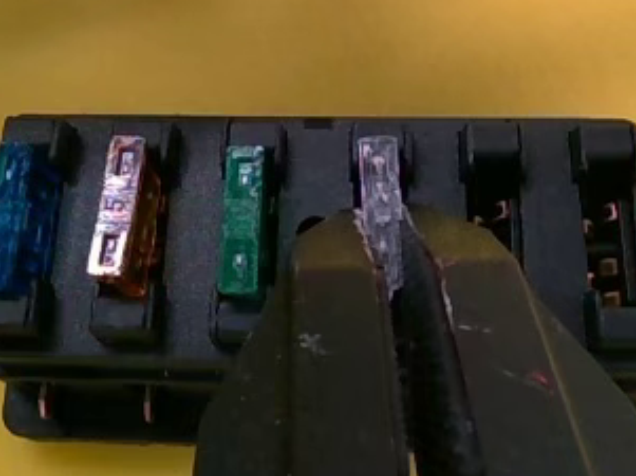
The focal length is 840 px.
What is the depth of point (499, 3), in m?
0.157
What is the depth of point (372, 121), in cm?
12.7
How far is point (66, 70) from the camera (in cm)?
15.4
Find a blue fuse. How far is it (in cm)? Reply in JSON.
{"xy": [15, 248], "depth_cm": 11.6}
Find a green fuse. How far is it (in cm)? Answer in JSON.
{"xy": [246, 240], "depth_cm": 11.6}
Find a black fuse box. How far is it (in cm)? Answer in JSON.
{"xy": [94, 364], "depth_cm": 11.6}
